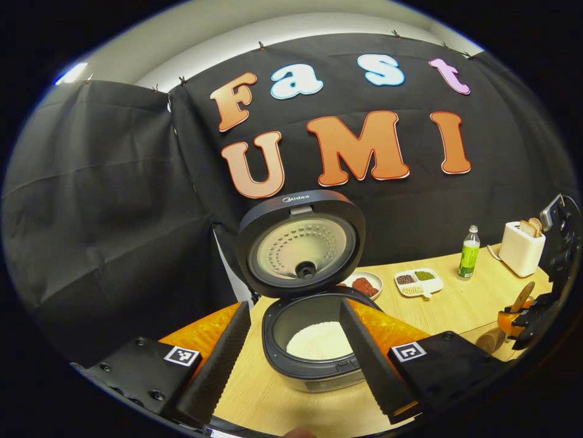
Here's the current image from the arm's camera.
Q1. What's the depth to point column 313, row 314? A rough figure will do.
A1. 40 cm.

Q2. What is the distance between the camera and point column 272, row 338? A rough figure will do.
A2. 28 cm.

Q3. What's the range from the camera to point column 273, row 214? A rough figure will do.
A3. 26 cm.

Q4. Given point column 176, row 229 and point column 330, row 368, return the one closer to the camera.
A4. Point column 330, row 368.

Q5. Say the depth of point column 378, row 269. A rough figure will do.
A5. 71 cm.

